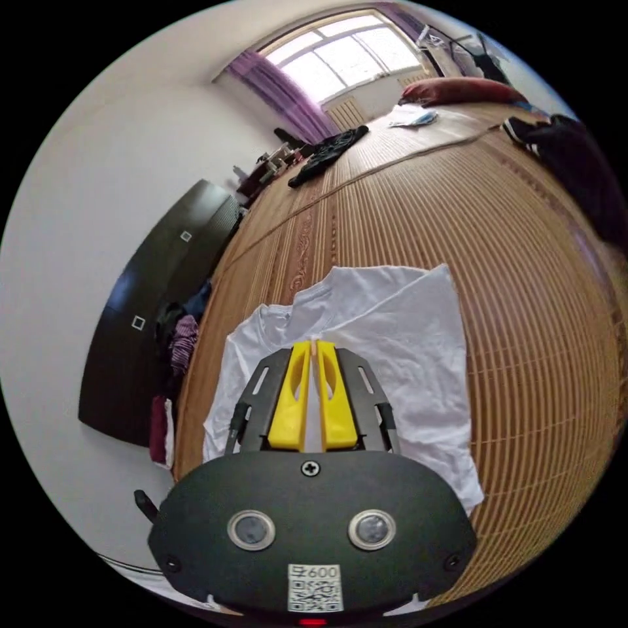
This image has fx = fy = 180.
Query: what's the real distance point (x=161, y=399) to point (x=197, y=339)
Result: 0.392 m.
Query: Do you think point (x=197, y=339) or point (x=351, y=319) is closer to the camera?
Result: Point (x=351, y=319).
Query: Please give distance of point (x=451, y=393) from point (x=360, y=174).
Result: 0.707 m.
Query: How far away from the viewer does point (x=451, y=393) sit?
Result: 0.183 m.
Query: which is deeper point (x=459, y=363) or point (x=161, y=399)
Result: Point (x=161, y=399).
Query: Measure point (x=459, y=363) to point (x=351, y=319), straight line.
Result: 0.192 m.
